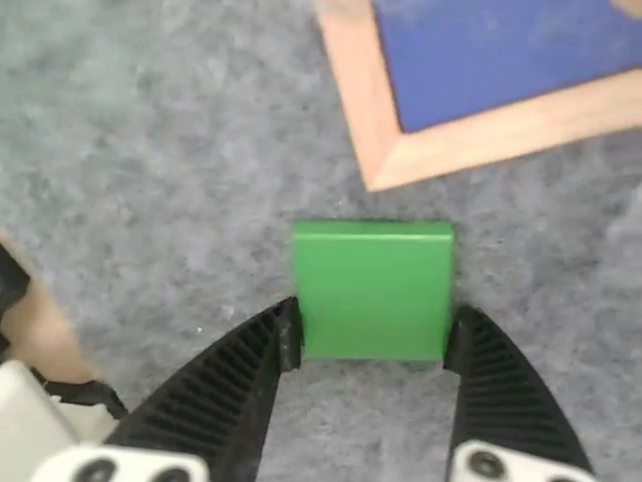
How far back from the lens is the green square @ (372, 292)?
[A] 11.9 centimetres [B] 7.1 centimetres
A
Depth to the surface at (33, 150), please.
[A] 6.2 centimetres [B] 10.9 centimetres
B
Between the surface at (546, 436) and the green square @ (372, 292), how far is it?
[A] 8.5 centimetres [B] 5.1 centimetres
B
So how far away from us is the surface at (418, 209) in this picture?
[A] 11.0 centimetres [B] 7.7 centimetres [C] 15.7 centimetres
A
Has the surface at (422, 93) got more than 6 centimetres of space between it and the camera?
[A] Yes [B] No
A
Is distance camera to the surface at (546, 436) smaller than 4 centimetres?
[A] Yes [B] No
B
